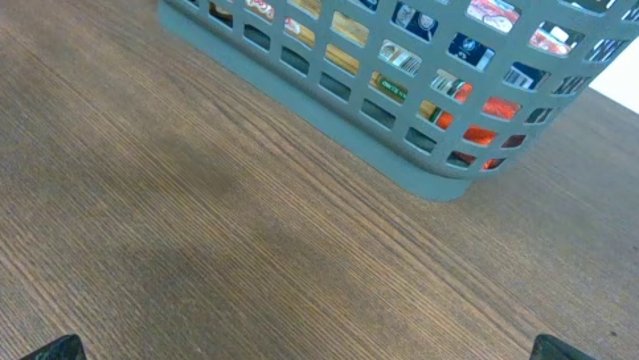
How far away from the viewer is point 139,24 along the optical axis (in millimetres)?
390

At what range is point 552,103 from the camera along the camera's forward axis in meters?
0.245

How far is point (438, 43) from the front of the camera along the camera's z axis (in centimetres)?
24.2

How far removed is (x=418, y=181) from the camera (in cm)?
31.6

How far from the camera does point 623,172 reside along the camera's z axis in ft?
1.400

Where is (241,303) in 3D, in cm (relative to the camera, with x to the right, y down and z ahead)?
(-4.3, 6.8, 23.1)

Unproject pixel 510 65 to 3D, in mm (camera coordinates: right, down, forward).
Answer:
(98, -59, 226)

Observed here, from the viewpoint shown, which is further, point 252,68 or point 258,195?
point 252,68

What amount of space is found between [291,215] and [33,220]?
0.490 feet

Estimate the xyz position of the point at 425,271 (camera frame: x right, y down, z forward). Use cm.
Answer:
(6.9, 6.0, 27.8)

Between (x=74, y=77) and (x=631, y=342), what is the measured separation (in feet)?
1.426

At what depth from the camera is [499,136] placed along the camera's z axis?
0.866 ft

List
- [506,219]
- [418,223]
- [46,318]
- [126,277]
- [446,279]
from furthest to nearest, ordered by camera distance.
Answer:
[506,219] > [418,223] > [446,279] > [126,277] > [46,318]

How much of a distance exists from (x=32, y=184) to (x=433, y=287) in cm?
25.2

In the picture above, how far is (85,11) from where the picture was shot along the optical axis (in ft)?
1.256

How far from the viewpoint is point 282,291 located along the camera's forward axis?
24.3 cm

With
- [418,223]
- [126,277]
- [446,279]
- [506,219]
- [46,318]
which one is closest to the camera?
[46,318]

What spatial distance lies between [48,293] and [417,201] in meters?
0.241

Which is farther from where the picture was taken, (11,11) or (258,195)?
(11,11)

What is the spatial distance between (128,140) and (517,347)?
0.283 meters

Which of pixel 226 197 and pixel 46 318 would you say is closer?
pixel 46 318

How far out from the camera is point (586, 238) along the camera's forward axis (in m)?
0.343

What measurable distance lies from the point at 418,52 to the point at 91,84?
23.8 cm
